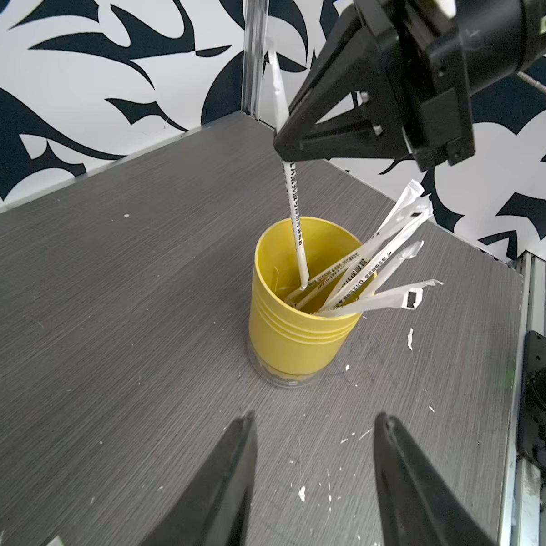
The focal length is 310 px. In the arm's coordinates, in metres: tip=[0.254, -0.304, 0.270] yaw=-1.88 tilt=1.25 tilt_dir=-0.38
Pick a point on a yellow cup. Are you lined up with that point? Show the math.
Yellow cup: pixel (297, 340)
Going straight down, the gripper lands at: (251, 527)
Error right in the image ~ 0.017 m
Error up in the image ~ 0.110 m
Image right, in the arm's axes = (cos(yaw), sin(yaw)) = (cos(-1.88), sin(-1.88)) = (-0.304, -0.953)
Image up, in the arm's axes = (-sin(yaw), cos(yaw)) = (0.953, -0.304)
Move = error right * image right + error up * image up = 0.017 * (-0.304, -0.953) + 0.110 * (0.953, -0.304) = (0.100, -0.050) m
Goal = tip + move = (0.254, -0.304) + (0.100, -0.050) = (0.354, -0.354) m
Distance to move = sqrt(0.100**2 + (-0.050)**2) = 0.112 m
Lined up (within 0.02 m)? 0.112 >= 0.02, so no
